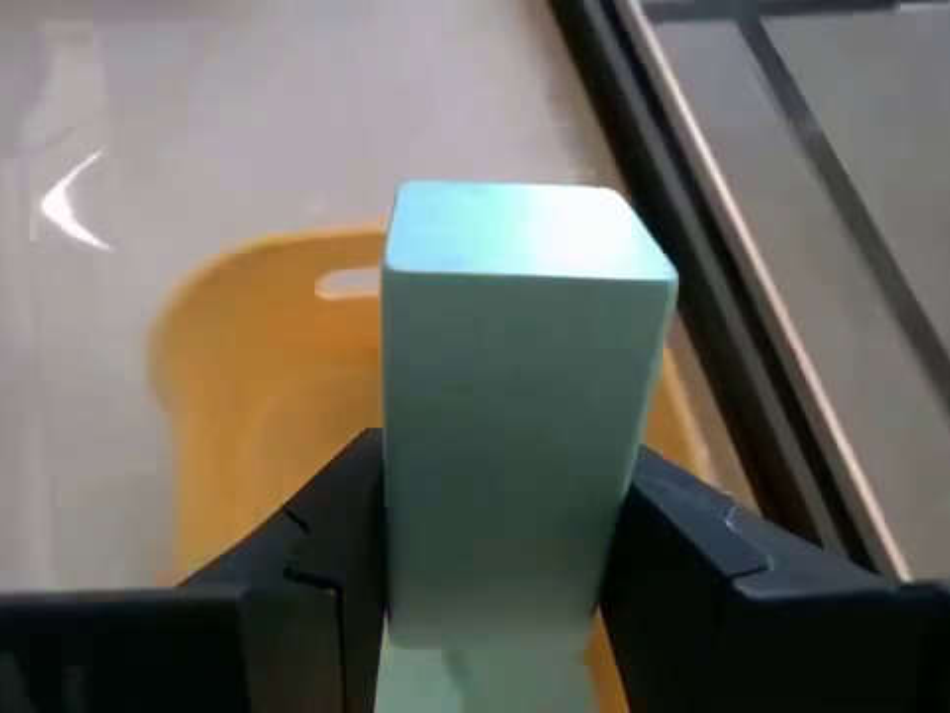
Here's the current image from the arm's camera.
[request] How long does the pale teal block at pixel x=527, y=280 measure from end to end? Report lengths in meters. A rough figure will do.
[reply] 0.06 meters
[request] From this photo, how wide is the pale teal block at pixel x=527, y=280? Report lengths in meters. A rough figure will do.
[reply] 0.03 meters
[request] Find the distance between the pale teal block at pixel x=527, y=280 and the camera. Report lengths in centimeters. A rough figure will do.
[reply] 6 centimeters
